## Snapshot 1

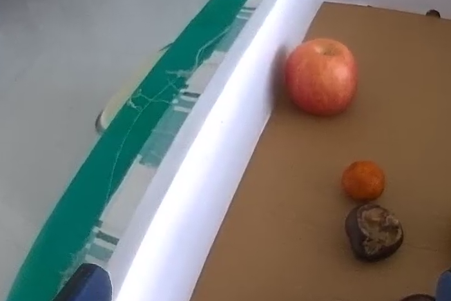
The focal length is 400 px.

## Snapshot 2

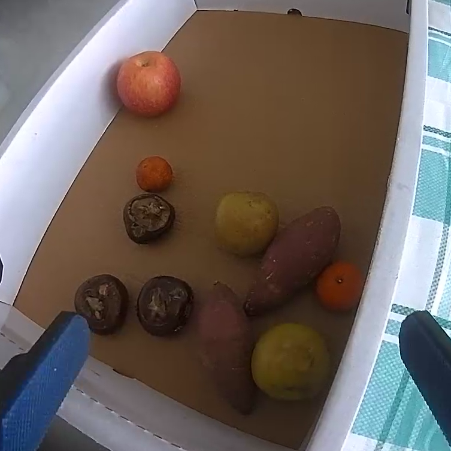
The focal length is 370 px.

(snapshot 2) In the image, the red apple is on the left.
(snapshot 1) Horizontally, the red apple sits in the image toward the right.
